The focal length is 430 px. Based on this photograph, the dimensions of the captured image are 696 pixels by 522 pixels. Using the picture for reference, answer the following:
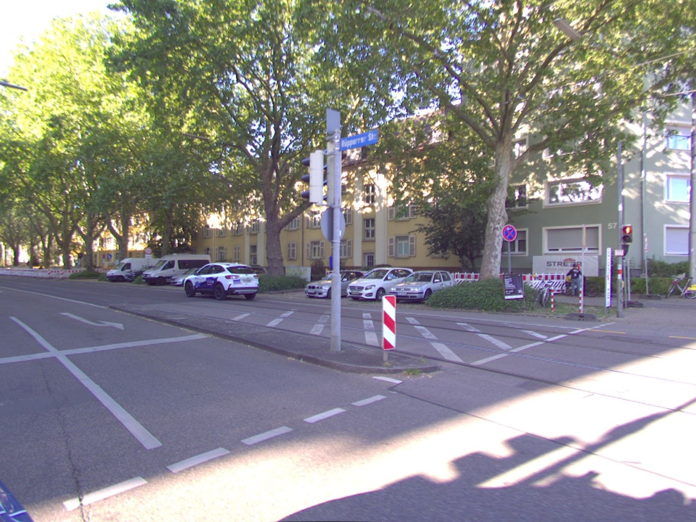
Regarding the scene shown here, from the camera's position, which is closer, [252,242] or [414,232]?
[414,232]

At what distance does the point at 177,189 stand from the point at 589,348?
29.2m

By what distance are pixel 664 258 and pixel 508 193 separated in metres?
12.7

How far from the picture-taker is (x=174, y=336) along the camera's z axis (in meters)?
9.69

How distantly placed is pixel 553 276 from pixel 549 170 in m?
6.34

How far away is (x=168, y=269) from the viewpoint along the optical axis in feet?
116

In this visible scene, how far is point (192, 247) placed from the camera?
58431 mm

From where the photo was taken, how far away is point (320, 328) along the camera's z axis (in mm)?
11253

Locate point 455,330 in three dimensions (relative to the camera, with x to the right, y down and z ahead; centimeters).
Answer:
(263, 168, 1089)

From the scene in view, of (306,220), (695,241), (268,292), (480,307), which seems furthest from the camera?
(306,220)

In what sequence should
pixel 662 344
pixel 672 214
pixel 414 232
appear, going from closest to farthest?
pixel 662 344
pixel 672 214
pixel 414 232

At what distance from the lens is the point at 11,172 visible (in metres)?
45.6

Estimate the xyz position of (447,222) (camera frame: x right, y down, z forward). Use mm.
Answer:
(6136, -2333, 27229)

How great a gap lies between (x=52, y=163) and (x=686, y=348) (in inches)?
1952

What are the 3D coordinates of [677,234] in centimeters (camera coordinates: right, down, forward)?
(1878, -149, 2578)

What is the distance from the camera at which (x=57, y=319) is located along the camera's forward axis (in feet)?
43.3

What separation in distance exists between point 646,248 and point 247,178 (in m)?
27.1

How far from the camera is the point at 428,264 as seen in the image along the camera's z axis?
33488 millimetres

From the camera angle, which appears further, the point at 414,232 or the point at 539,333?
the point at 414,232

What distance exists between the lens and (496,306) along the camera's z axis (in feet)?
52.2

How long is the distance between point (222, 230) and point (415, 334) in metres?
47.0

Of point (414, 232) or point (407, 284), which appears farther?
point (414, 232)

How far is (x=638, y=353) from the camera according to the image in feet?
26.3
